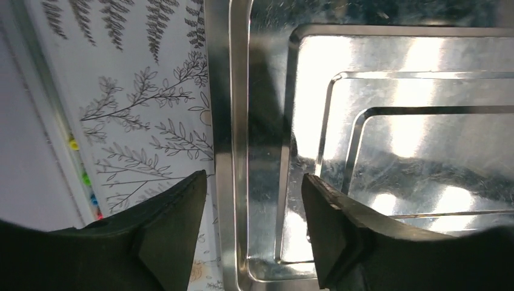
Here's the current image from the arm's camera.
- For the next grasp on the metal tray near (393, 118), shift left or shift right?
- Right.
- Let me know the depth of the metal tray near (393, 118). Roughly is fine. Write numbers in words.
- One hundred fifty-eight millimetres.
